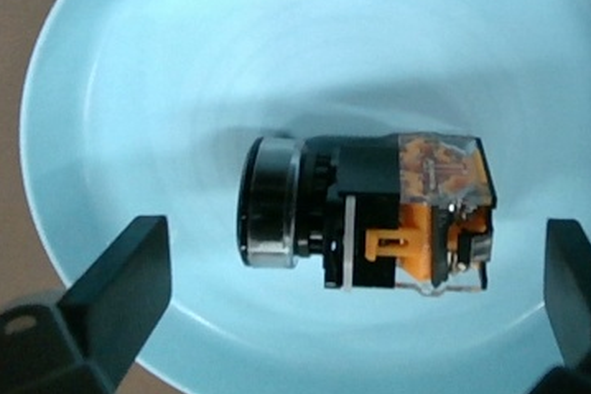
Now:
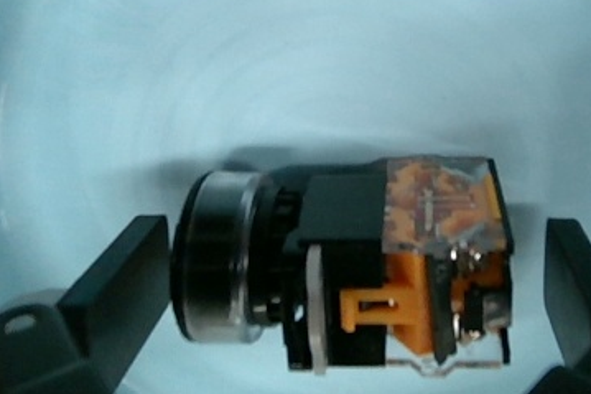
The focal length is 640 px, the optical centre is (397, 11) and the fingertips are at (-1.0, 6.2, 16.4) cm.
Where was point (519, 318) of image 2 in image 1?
[496, 256]
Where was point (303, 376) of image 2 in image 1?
[335, 293]
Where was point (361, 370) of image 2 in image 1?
[376, 289]
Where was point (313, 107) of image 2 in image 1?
[343, 90]
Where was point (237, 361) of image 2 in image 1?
[284, 282]
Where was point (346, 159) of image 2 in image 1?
[366, 130]
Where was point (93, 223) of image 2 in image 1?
[153, 176]
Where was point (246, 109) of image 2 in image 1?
[289, 89]
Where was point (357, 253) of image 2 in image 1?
[381, 203]
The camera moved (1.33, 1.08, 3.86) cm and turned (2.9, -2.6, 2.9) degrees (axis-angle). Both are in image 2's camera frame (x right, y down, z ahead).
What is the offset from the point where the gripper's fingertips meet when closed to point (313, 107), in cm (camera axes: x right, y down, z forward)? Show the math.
Same point in image 1: (343, 90)
Lens distortion: small
Corrected for the turn = (343, 90) rotated by (-2.9, 2.6, -2.9) degrees = (377, 125)
Disparity in x = 377 - 313 = 64 px
Pixels from centre = 377 - 397 = -20 px
Depth = (focal length · move right - pixels from centre · move ahead) / disparity = (640 · 1.33 - (-20) · 3.86) / 64 = (851.2 - (-77.2)) / 64 = 928.4 / 64 = 14.5 cm
Right of the camera = (x - centre x) · depth / focal length = (313 - 397) · 14.5 / 640 = -1.9 cm
Down from the camera = (y - centre y) · depth / focal length = (107 - 11) · 14.5 / 640 = 2.2 cm
From the fingertips = (right, down, depth) - fingertips = (-1.9, 2.2, 14.5) - (-1.0, 6.2, 16.4) = (-0.9, -4.0, -1.9) cm
Is that point where the fingertips would close? no
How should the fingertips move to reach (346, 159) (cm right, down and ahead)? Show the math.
Same point in image 1: (366, 130)
Lens distortion: small
Corrected for the turn = (366, 130) rotated by (-2.9, 2.6, -2.9) degrees = (402, 164)
Disparity in x = 402 - 346 = 56 px
Pixels from centre = 402 - 397 = 5 px
Depth = (focal length · move right - pixels from centre · move ahead) / disparity = (640 · 1.33 - 5 · 3.86) / 56 = (851.2 - 19.3) / 56 = 831.9 / 56 = 14.9 cm
Right of the camera = (x - centre x) · depth / focal length = (346 - 397) · 14.9 / 640 = -1.2 cm
Down from the camera = (y - centre y) · depth / focal length = (159 - 11) · 14.9 / 640 = 3.4 cm
From the fingertips = (right, down, depth) - fingertips = (-1.2, 3.4, 14.9) - (-1.0, 6.2, 16.4) = (-0.2, -2.8, -1.5) cm
Is that point where the fingertips would close? no
